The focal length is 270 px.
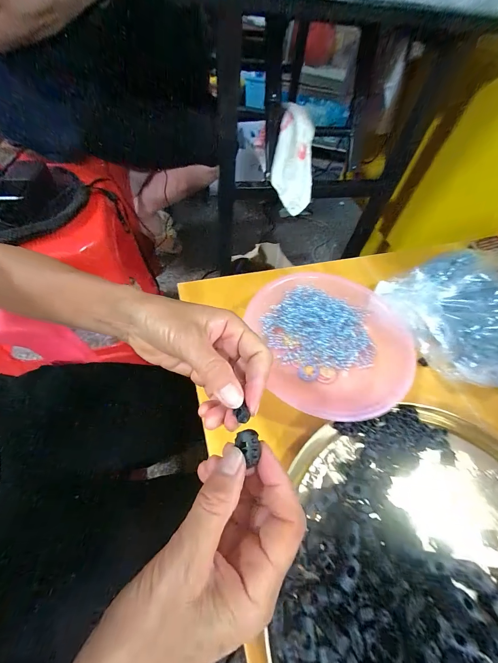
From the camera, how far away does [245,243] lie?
1173 millimetres

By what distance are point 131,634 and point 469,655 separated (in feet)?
0.763

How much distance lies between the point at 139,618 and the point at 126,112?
2.842ft

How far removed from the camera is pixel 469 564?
0.726 feet

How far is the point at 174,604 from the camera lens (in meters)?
0.123

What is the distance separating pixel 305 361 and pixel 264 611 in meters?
0.221

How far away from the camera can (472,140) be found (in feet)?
1.958

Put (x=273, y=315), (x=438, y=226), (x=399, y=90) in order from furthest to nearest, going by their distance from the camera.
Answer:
1. (x=438, y=226)
2. (x=399, y=90)
3. (x=273, y=315)

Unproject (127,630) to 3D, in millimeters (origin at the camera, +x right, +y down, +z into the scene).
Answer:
(-54, 134, 120)

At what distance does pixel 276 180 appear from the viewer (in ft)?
1.698

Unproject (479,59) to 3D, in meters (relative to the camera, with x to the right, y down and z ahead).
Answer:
(0.390, -0.462, 0.455)

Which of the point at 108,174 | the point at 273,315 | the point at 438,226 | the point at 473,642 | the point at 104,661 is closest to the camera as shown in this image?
the point at 104,661

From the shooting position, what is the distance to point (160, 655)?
116 mm

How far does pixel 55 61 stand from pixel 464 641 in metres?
0.968

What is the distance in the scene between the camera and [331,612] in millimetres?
198

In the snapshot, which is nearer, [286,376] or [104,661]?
[104,661]

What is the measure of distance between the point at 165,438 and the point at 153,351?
0.249m

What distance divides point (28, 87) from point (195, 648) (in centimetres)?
87.0

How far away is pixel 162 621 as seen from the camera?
0.120 metres

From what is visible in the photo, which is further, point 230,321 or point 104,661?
point 230,321

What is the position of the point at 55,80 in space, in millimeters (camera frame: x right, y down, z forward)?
(-389, -504, 538)

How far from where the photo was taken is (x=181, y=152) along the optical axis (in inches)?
32.24

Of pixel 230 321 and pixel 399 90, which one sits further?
pixel 399 90
